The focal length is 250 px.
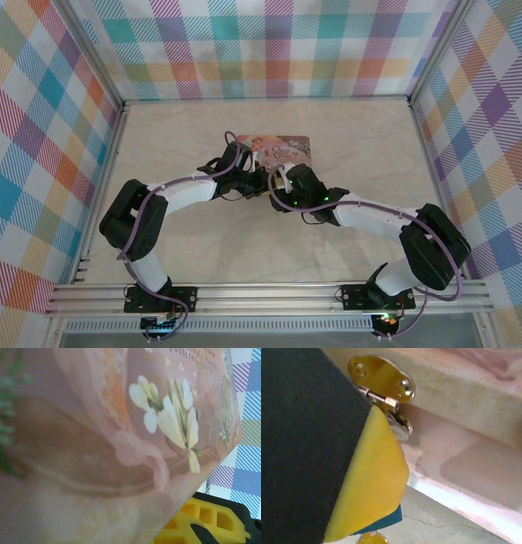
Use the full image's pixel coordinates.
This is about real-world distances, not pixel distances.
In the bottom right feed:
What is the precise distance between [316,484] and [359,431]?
0.051ft

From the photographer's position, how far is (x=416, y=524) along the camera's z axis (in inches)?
6.77

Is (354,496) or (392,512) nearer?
(354,496)

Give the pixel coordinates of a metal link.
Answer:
(382,376)

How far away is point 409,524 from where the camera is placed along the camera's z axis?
172 mm

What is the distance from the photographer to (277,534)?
4.9 centimetres

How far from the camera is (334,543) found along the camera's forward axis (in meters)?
0.174

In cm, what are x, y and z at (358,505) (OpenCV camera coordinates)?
(-0.8, 1.5, 6.0)

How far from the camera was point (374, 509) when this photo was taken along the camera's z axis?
70 millimetres

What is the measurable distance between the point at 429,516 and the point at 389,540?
3.2 centimetres

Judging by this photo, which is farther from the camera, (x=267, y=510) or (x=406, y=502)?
(x=406, y=502)

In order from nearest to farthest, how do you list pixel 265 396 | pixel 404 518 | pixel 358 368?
pixel 265 396 → pixel 358 368 → pixel 404 518

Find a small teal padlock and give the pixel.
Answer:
[391, 518]

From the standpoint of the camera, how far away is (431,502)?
17.6cm

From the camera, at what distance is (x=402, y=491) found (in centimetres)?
8.8

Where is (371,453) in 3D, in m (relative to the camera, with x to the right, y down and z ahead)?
(-0.005, 0.002, 0.060)

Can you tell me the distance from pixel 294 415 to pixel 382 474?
2.8 centimetres

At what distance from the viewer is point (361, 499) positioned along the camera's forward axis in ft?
0.202
